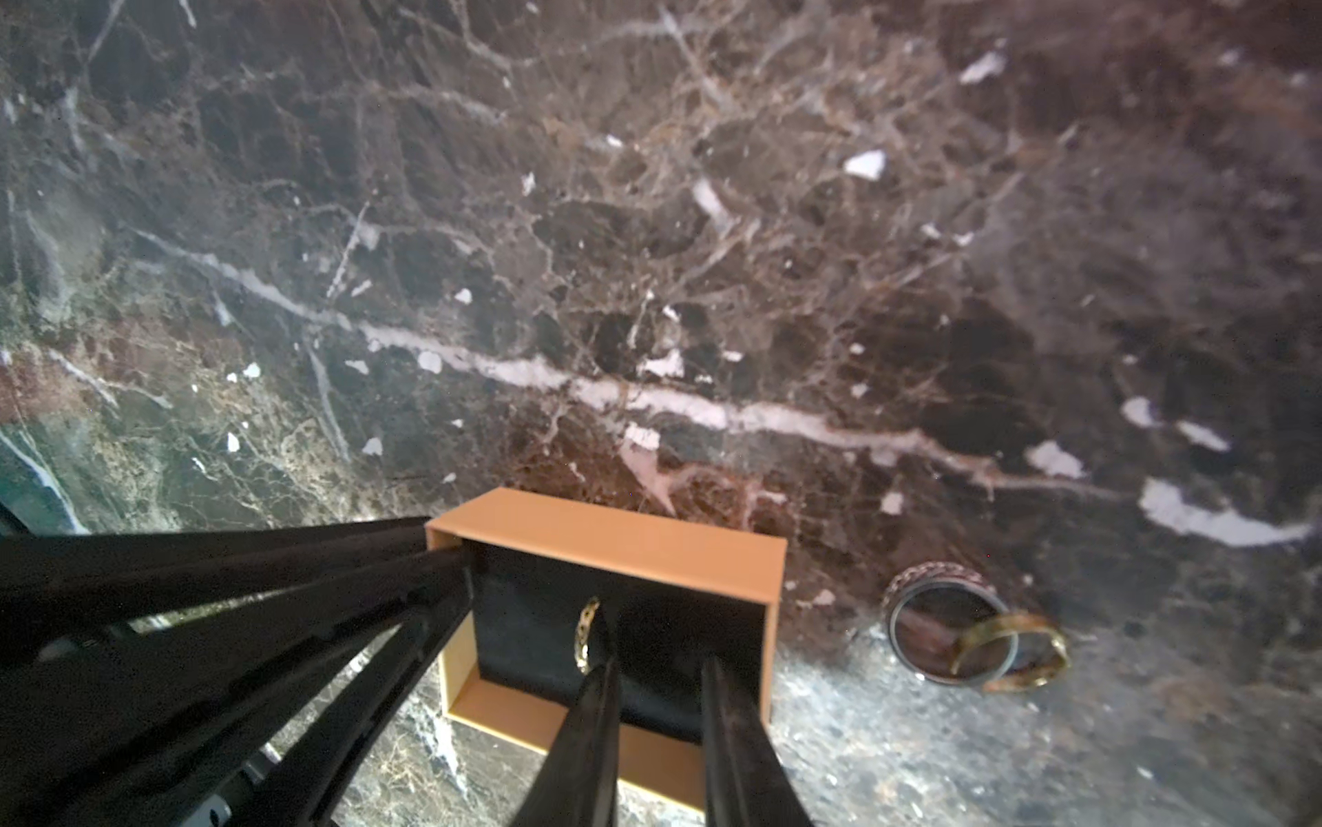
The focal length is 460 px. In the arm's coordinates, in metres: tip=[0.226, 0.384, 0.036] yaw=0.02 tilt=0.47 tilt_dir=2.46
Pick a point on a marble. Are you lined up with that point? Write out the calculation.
Marble: pixel (410, 253)
Going straight down, the gripper lands at: (666, 672)
Offset right in the image ≈ -0.077 m
Offset up in the image ≈ 0.087 m
Image right, in the arm's axes = (cos(yaw), sin(yaw)) = (cos(0.02), sin(0.02)) = (1.000, 0.020)
Image up, in the arm's axes = (-sin(yaw), cos(yaw)) = (-0.020, 1.000)
Move = offset right × image right + offset up × image up = -0.077 × (1.000, 0.020) + 0.087 × (-0.020, 1.000) = (-0.079, 0.085) m
New position = tip + move = (0.226, 0.384) + (-0.079, 0.085) = (0.147, 0.469) m
Distance to move = √((-0.079)² + 0.085²) = 0.116 m
Lined up (within 0.02 m)? 0.116 ≥ 0.02, so no
